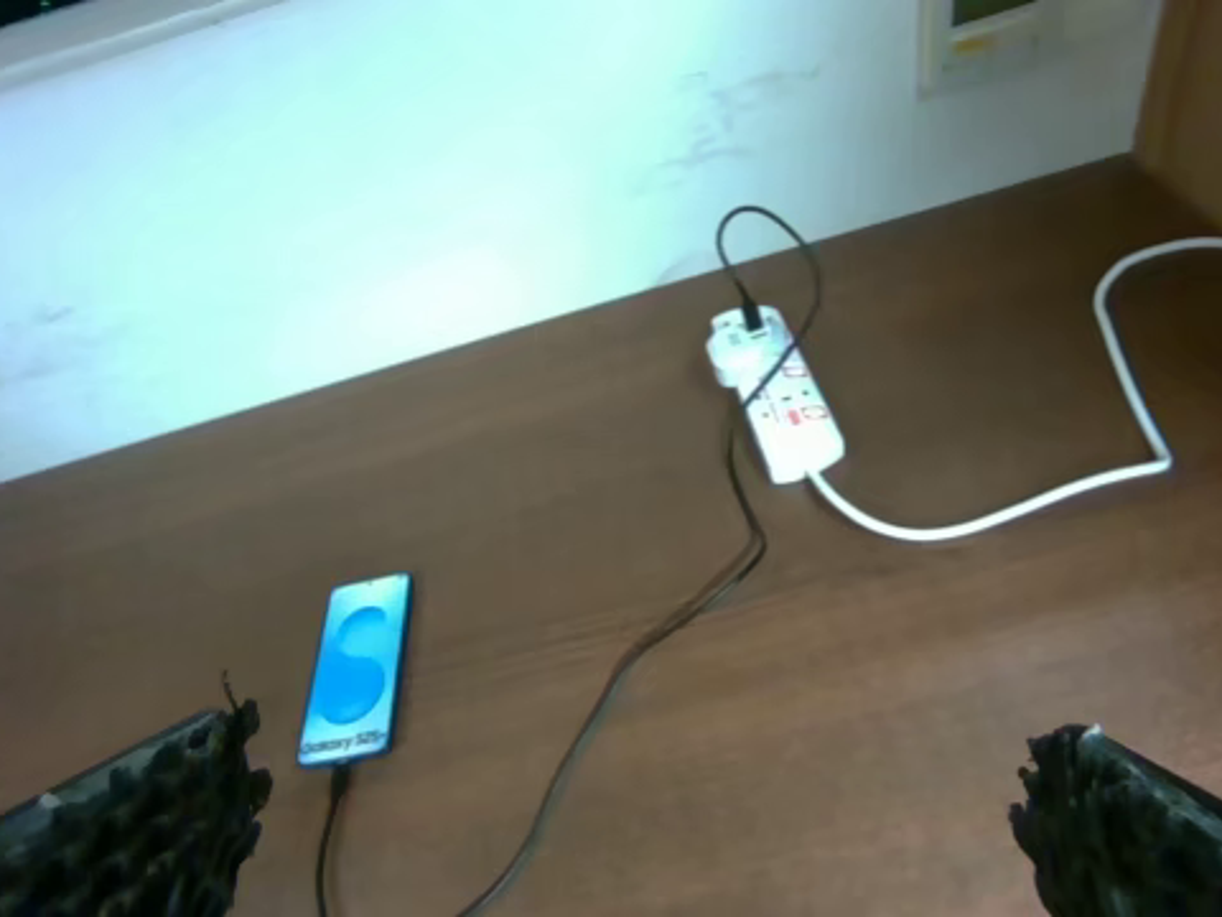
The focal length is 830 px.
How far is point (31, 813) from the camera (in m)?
0.07
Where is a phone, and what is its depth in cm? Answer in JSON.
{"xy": [347, 727], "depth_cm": 61.5}
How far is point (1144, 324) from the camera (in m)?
0.71
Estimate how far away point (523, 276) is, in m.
0.86
